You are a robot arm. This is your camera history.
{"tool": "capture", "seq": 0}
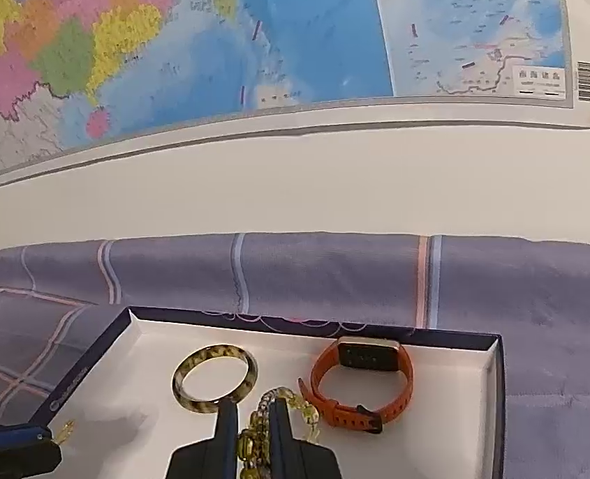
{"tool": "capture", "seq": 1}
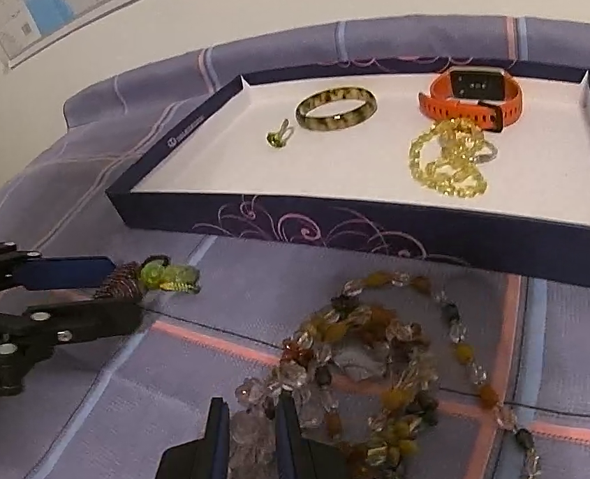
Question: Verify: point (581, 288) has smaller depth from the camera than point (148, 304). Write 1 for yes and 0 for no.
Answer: 1

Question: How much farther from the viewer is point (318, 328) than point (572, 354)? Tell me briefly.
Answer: By about 39 millimetres.

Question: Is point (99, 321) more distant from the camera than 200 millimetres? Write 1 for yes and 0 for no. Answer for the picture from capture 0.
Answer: 1

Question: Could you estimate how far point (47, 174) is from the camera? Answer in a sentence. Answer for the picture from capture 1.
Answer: The depth is 430 millimetres.

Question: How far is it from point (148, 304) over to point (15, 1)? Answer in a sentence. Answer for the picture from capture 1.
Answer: The distance is about 673 millimetres.

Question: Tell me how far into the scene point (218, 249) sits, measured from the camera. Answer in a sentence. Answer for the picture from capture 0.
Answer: Point (218, 249) sits about 399 millimetres away.

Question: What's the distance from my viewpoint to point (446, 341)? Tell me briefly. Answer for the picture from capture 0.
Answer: About 261 millimetres from the camera.

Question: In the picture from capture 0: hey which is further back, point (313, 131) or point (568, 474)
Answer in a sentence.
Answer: Point (313, 131) sits farther back.

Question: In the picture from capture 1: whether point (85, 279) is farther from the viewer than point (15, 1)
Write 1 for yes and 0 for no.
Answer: 0

